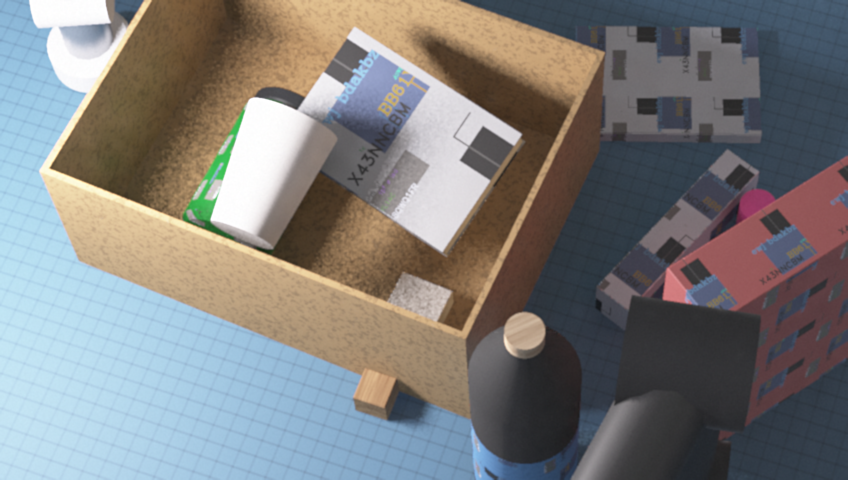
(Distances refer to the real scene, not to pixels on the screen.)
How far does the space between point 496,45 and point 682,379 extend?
0.573 metres

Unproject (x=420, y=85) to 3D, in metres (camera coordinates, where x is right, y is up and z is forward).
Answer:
(-0.003, 0.137, 1.787)

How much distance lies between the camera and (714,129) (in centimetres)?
189.9

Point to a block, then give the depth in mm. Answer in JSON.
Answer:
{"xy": [376, 394], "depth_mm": 1774}

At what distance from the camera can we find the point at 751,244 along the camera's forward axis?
60.66 inches

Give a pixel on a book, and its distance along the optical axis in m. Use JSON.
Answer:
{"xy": [408, 141], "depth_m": 1.781}

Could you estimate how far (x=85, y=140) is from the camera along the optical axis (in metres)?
1.785

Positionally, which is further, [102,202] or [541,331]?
[102,202]

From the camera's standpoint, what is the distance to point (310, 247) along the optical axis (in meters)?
1.875

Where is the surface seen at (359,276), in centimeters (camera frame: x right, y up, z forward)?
(-5.9, -3.4, 185.9)

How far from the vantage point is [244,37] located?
198.7 centimetres

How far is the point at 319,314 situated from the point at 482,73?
0.974ft

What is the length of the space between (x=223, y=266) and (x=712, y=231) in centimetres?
45.0

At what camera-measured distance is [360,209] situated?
1.891 metres

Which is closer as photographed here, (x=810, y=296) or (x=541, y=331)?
(x=541, y=331)

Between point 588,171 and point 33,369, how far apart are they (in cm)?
54.5

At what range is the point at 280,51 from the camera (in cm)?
197.7

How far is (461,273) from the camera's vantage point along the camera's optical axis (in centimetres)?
185.5

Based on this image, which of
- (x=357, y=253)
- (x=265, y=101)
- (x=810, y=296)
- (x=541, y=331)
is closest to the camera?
(x=541, y=331)
